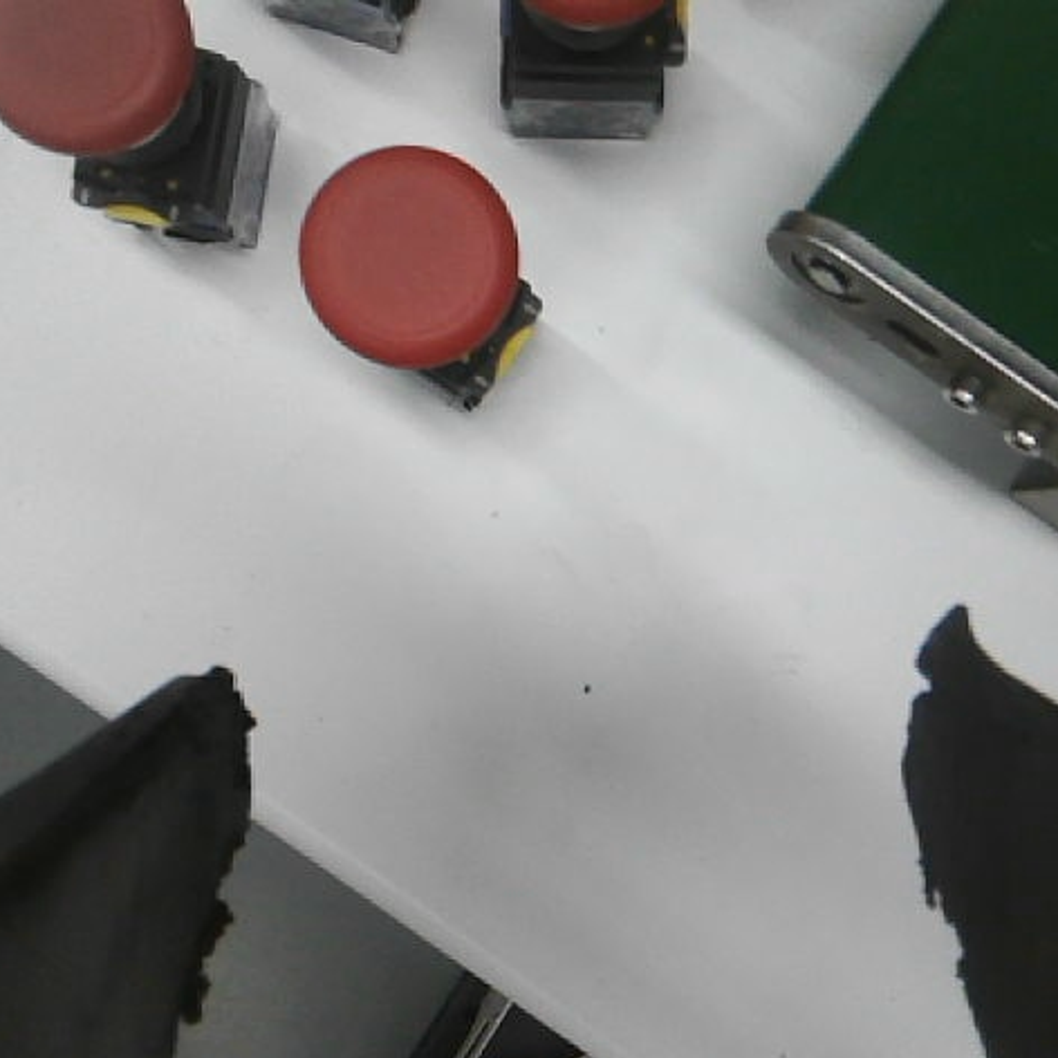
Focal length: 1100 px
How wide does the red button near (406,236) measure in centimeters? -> 3.7
